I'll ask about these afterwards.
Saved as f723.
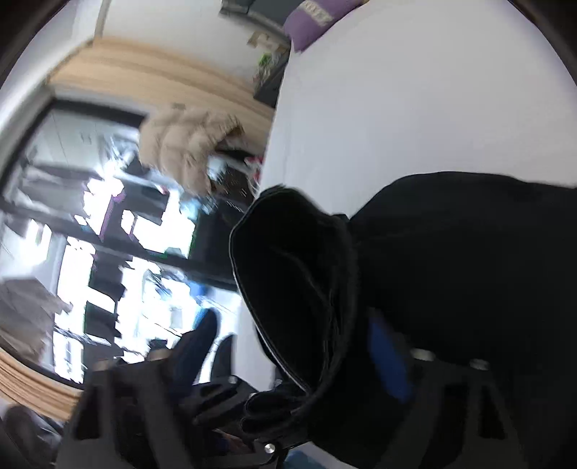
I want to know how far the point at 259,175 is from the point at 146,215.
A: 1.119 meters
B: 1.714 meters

B

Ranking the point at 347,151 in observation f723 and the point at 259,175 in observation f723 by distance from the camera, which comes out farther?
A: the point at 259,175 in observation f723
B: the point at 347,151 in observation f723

A

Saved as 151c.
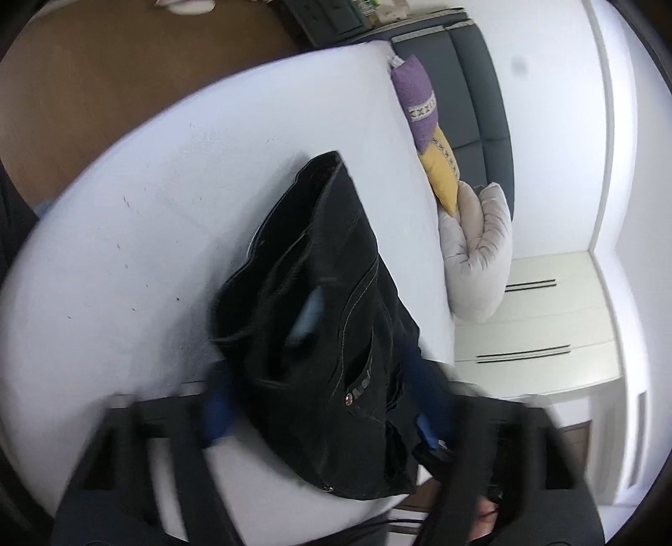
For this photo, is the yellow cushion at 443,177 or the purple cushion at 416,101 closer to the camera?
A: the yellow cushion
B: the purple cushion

B

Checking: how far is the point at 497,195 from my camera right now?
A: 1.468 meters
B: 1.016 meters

A

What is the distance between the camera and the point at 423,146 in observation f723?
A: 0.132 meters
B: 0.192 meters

B

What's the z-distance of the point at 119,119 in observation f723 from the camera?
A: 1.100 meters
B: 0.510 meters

A

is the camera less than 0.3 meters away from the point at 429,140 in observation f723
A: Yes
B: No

A

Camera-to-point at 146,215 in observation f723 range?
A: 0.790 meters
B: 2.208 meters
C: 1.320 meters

B

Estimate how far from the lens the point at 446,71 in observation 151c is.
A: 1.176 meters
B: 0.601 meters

A

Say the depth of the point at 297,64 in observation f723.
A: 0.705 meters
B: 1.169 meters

A

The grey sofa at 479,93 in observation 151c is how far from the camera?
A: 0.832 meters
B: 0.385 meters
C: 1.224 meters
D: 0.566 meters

C

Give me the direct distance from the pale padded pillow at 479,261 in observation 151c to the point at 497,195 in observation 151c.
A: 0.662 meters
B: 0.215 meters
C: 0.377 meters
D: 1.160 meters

A

